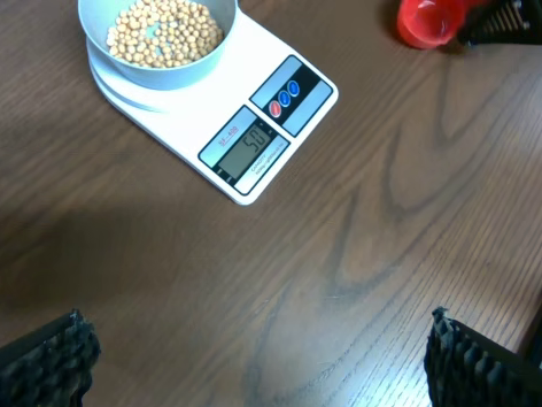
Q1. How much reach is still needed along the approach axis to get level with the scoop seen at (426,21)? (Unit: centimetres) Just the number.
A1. 37.3

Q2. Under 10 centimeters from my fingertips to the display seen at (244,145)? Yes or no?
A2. no

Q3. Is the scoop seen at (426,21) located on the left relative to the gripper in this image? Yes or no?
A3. no

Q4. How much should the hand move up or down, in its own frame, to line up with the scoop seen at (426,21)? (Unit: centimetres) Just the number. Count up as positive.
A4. +7.6

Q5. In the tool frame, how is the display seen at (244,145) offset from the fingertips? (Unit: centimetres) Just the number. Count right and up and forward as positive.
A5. (-1.8, -2.5, +25.2)

